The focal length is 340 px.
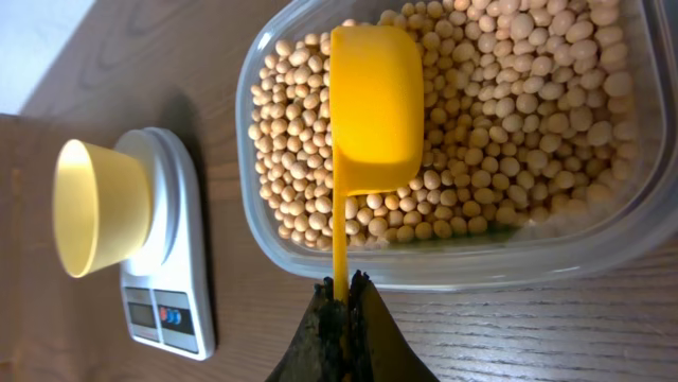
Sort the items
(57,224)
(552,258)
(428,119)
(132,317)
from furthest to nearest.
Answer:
1. (132,317)
2. (57,224)
3. (428,119)
4. (552,258)

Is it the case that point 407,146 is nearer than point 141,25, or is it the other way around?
point 407,146

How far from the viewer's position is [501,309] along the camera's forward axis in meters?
0.163

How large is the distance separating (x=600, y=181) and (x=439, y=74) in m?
0.068

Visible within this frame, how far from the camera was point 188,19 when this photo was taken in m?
0.341

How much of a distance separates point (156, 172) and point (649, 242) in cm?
31.7

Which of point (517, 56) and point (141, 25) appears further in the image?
point (141, 25)

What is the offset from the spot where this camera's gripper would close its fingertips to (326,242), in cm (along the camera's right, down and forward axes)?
(-0.4, -1.3, 4.9)

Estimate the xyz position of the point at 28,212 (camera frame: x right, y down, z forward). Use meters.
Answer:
(-0.694, 0.053, 0.768)

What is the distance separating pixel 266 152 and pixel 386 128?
7.0 cm

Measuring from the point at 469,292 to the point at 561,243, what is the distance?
88 mm

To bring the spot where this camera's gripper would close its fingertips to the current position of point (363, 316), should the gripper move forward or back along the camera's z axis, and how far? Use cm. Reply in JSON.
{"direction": "back", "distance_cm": 2.4}

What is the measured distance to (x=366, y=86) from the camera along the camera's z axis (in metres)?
0.110

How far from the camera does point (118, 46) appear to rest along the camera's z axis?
450 millimetres

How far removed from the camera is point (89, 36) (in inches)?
20.59

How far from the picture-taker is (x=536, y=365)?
15.3 cm

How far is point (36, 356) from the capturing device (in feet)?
2.310

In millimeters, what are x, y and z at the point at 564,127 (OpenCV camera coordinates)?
(77, -20, 114)

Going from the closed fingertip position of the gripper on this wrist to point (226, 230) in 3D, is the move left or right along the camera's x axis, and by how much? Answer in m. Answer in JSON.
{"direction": "left", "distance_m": 0.095}

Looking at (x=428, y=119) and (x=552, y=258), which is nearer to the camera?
(x=552, y=258)

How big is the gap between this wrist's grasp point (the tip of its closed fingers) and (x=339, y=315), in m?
0.022

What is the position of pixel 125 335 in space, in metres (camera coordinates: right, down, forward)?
(-0.267, 0.186, 0.432)

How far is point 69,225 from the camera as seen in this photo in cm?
33.3

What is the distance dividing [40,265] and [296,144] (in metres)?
0.815

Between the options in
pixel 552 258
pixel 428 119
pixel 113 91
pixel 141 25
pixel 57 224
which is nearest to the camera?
pixel 552 258

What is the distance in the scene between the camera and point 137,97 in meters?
0.413
